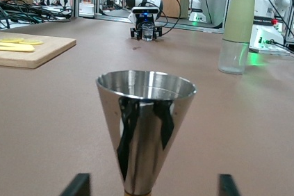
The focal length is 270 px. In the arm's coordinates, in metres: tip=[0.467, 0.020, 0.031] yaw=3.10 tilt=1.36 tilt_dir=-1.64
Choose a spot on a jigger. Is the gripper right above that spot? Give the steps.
Jigger: pixel (145, 135)
Where the gripper would land: (155, 183)
Error right in the image ≈ -0.007 m
Error up in the image ≈ -0.035 m, after correcting for the viewing angle (in raw pixels, the point is above the landing spot)
Image right, in the arm's axes = (cos(yaw), sin(yaw)) = (cos(3.10), sin(3.10)) = (-0.999, 0.042)
Image up, in the arm's axes = (-sin(yaw), cos(yaw)) = (-0.042, -0.999)
Move = error right * image right + error up * image up = -0.007 * (-0.999, 0.042) + (-0.035) * (-0.042, -0.999) = (0.008, 0.035) m
New position = tip + move = (0.467, 0.020) + (0.008, 0.035) = (0.475, 0.055) m
Length of the move = sqrt(0.008^2 + 0.035^2) = 0.036 m
Lined up (within 0.02 m)? 0.036 >= 0.02, so no
